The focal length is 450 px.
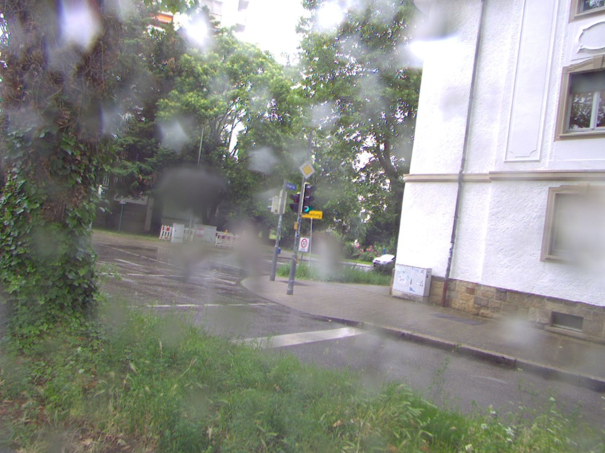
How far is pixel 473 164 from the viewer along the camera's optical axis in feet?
44.2

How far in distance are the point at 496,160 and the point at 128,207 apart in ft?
139

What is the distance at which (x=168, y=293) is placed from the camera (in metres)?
9.99

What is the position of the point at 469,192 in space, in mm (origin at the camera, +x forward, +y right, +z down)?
(13440, 4933, -957)

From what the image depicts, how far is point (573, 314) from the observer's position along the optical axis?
10.8m

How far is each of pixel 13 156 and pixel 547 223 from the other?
3334cm

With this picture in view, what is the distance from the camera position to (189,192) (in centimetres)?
3567

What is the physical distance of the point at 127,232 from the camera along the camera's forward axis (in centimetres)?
3743

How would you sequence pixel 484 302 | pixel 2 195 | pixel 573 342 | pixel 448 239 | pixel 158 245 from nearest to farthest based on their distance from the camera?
pixel 573 342
pixel 484 302
pixel 448 239
pixel 158 245
pixel 2 195

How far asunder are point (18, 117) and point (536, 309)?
33.1 meters

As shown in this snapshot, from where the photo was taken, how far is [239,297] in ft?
36.7

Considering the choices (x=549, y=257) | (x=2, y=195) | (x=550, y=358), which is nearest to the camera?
(x=550, y=358)

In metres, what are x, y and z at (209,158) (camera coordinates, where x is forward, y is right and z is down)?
(34.66, -7.16, -5.03)

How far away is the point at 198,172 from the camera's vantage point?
1292 inches

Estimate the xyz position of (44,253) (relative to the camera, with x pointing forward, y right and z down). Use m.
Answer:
(4.13, -2.37, 0.24)

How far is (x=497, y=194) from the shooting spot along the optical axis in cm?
1250

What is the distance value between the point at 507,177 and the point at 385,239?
177ft

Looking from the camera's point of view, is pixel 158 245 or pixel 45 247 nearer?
pixel 45 247

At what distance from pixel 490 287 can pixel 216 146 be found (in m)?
29.3

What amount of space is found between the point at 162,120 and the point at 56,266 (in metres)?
30.3

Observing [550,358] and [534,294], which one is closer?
[550,358]

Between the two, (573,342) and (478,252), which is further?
(478,252)

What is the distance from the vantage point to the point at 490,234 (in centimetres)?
1255
